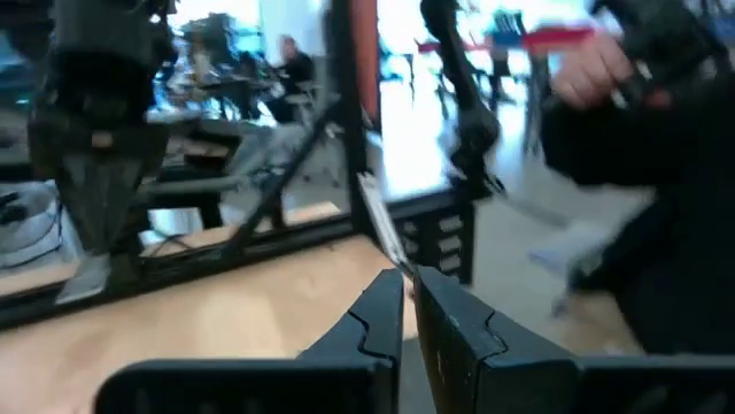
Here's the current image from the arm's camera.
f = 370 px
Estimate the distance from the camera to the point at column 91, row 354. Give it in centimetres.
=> 41.1 centimeters
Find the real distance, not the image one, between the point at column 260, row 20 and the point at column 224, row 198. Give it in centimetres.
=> 250.9 centimeters
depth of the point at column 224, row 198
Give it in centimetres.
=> 77.3 centimeters
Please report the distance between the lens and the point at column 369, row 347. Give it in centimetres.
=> 6.1 centimeters
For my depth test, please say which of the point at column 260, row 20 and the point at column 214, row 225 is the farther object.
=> The point at column 260, row 20
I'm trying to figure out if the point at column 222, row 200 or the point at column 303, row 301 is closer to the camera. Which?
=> The point at column 303, row 301
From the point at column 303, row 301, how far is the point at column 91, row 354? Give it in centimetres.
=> 24.0 centimeters
